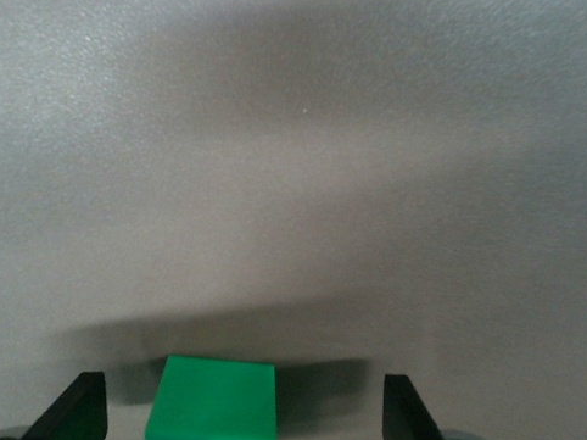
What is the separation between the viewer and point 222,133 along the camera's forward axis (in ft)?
0.405

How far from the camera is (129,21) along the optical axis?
114mm

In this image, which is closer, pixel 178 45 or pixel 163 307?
pixel 178 45

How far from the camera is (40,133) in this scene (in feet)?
0.398

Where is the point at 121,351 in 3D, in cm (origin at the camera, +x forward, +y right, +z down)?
(14.0, -5.2, 4.0)

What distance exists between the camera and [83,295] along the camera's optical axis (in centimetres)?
13.5

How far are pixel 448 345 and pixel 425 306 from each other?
0.015 metres

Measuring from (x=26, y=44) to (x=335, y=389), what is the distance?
0.129 meters

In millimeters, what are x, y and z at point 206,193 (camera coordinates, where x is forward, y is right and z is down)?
(128, -24, -7)

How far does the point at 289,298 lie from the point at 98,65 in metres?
0.081

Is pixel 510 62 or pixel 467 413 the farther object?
pixel 467 413

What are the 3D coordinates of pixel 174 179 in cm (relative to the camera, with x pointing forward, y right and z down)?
(12.6, -3.2, -1.1)

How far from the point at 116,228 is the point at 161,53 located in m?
0.049

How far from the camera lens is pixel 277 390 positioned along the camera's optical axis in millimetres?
147

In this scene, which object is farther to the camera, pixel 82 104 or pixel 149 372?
pixel 149 372

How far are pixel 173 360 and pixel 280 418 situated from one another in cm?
3.9

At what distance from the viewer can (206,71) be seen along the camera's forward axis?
0.389 ft

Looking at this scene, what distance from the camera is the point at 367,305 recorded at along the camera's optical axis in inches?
5.44

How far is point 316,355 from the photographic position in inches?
5.64

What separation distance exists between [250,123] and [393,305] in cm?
6.6

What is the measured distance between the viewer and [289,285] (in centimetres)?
13.7
